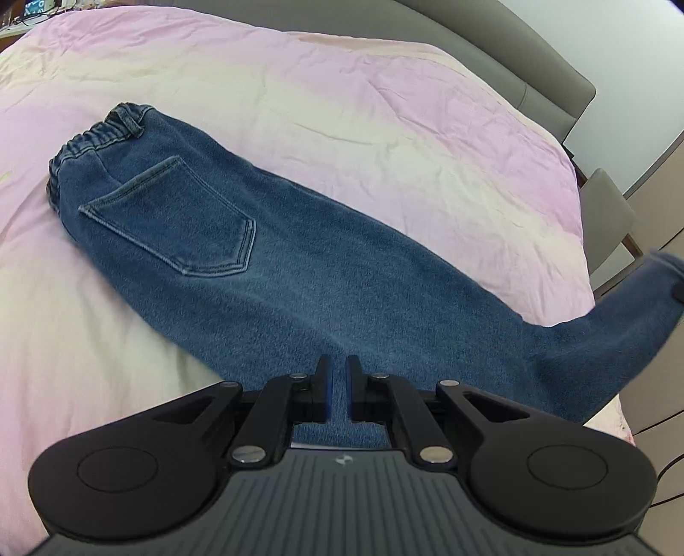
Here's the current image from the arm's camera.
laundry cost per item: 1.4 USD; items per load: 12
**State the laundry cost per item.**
1.4 USD

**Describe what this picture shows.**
A folded pair of denim trousers lies on a bed with pastel bedding, with a robot gripper in the foreground and one end of the denim lifted at the right.

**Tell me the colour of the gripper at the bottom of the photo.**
The gripper is black and dark grey.

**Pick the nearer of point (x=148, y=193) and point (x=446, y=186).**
Point (x=148, y=193).

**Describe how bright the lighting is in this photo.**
The scene is brightly and fairly evenly lit.

